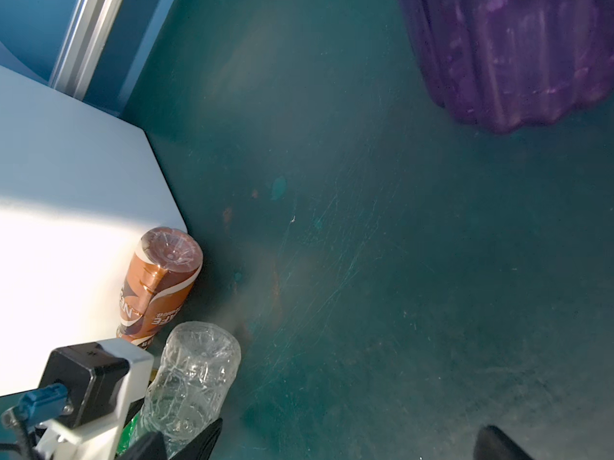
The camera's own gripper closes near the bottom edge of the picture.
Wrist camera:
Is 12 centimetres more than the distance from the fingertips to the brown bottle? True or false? False
